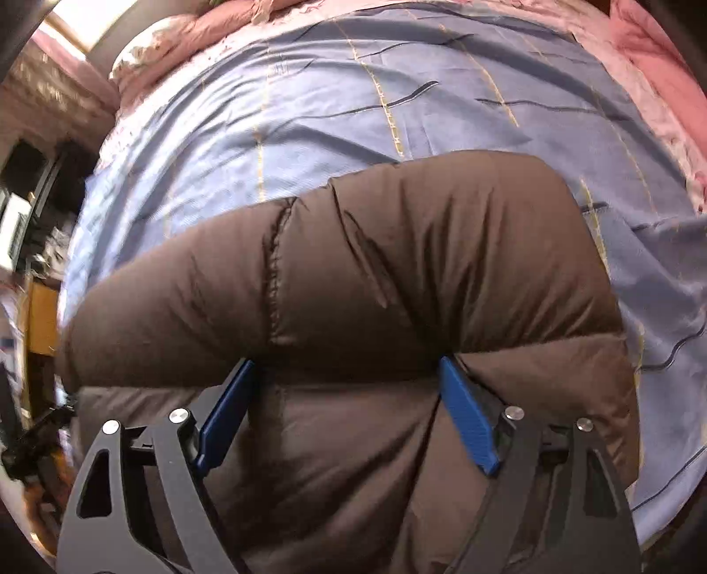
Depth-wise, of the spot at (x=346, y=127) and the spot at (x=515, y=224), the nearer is the spot at (x=515, y=224).
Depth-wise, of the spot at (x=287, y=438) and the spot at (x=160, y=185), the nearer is the spot at (x=287, y=438).
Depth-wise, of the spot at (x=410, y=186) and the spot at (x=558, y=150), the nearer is the spot at (x=410, y=186).
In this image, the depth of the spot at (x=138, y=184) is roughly 37.2 centimetres.
